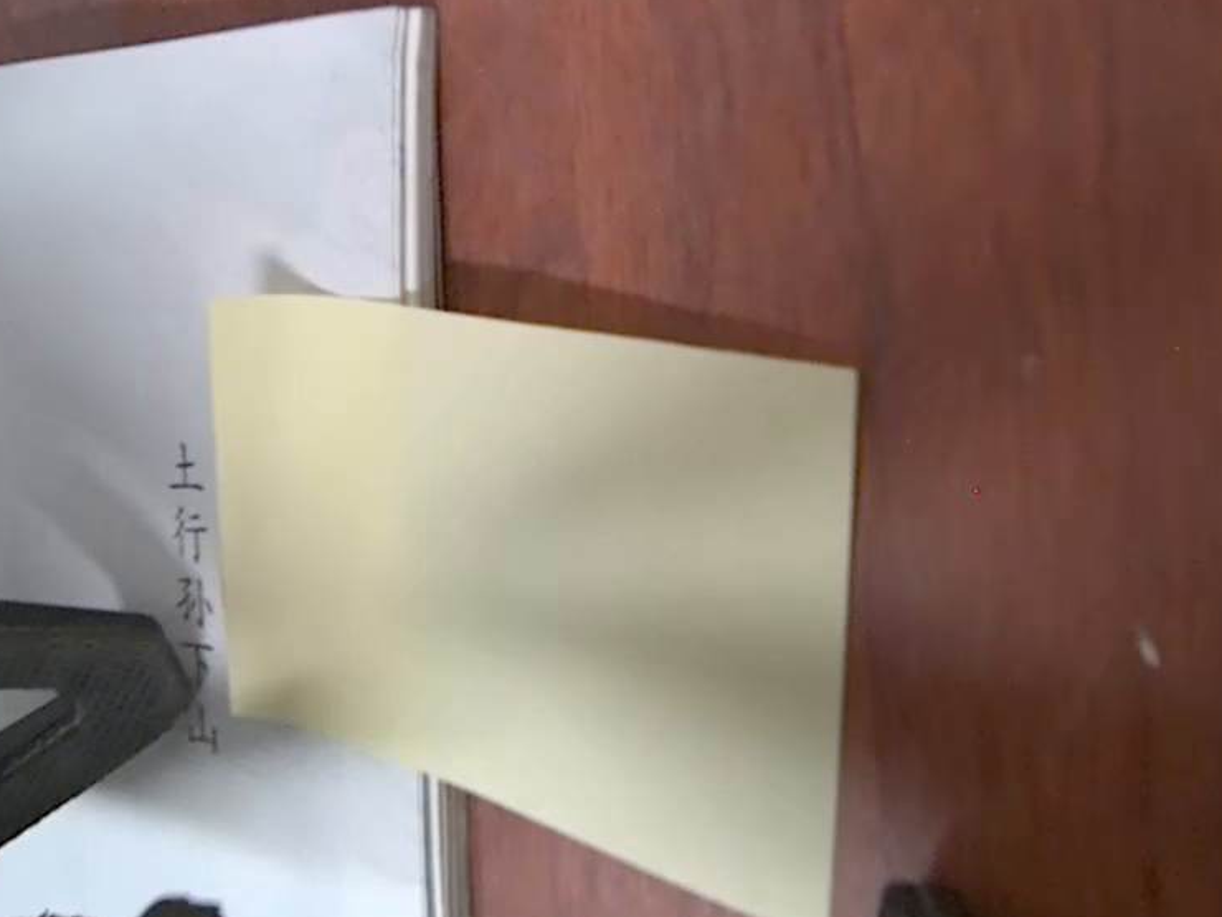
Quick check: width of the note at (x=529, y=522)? 5.1 cm.
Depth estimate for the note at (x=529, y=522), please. 12.0 cm.
